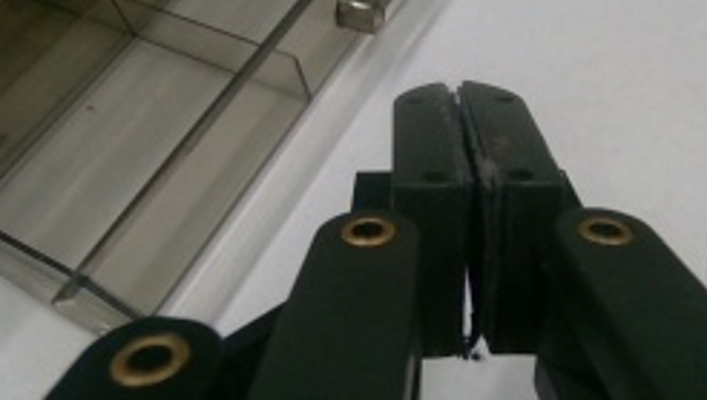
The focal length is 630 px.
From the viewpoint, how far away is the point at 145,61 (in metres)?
0.20

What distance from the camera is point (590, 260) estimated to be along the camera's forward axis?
0.07m

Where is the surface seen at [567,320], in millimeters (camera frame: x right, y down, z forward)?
(26, 15, 75)

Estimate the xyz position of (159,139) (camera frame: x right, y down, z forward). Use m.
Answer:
(-0.054, -0.017, 0.180)

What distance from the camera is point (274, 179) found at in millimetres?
167

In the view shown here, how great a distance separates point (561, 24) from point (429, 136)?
0.340 ft

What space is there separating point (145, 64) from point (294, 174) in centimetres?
6.6

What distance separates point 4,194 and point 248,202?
70 mm

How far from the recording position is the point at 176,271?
154 millimetres

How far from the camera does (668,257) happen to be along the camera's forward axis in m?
0.07

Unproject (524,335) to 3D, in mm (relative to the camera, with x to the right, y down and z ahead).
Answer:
(24, 19, 87)

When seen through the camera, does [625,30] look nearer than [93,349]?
No

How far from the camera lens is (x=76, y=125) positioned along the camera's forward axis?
0.19 metres

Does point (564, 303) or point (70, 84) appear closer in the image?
point (564, 303)

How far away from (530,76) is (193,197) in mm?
95

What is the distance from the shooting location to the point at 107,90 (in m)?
0.19

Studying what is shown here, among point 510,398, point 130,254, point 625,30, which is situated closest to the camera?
point 510,398

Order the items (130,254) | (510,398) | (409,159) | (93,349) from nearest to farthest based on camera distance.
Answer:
(93,349) → (409,159) → (510,398) → (130,254)

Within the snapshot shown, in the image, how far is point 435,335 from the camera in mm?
87

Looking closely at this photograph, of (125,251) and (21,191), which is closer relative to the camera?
(125,251)

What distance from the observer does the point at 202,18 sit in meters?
0.20

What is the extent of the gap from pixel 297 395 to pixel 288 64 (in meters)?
0.12

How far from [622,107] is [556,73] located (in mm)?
21
